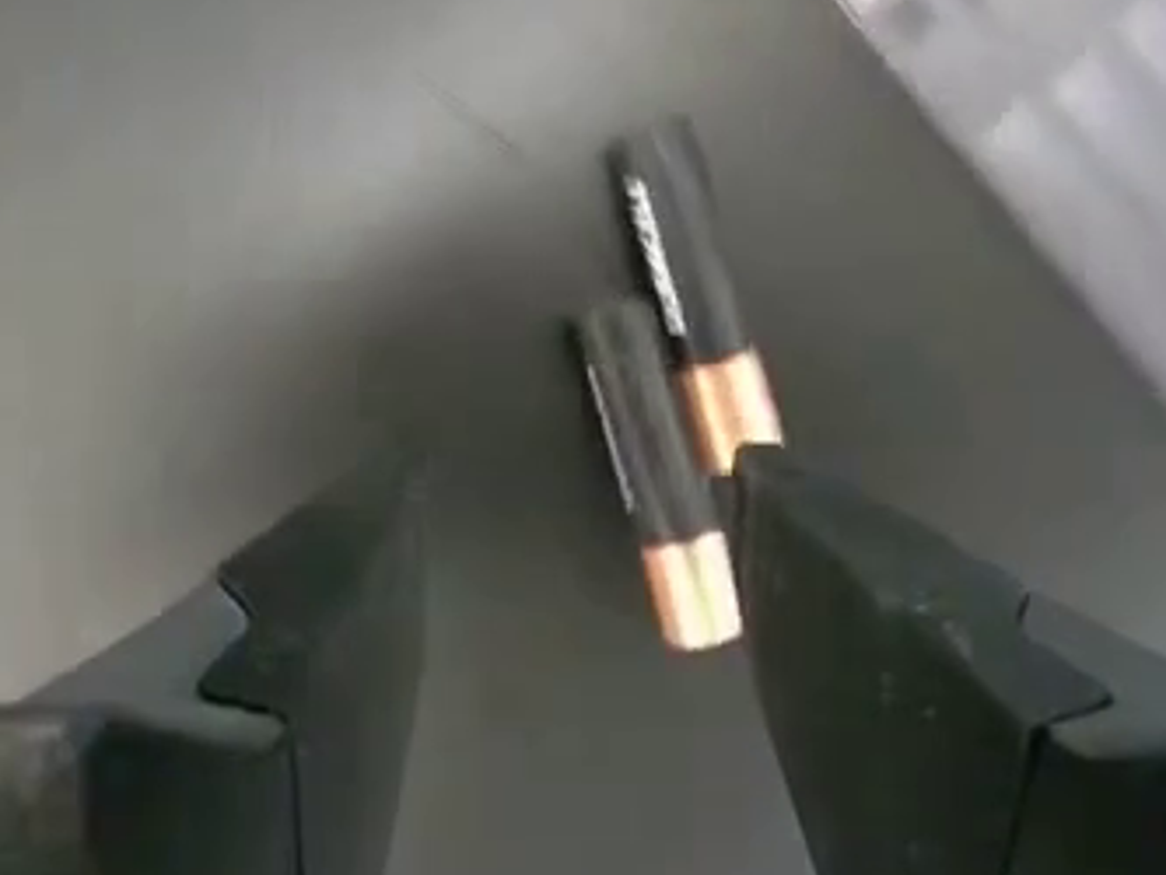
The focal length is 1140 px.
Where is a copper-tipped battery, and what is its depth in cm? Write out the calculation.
Pixel: (621, 344)
Edge pixels: (609, 302), (711, 645)
Size in the image = √((711 − 609)² + (645 − 302)²) = 358 px
Actual size ≈ 4.4 cm
Distance = focal length × actual size / size in the image = 1140 × 4.4 / 358 = 14.0 cm
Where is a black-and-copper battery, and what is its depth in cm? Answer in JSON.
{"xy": [660, 169], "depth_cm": 14.1}
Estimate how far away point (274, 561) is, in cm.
7.7
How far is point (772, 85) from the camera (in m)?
0.14
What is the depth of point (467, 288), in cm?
14.2
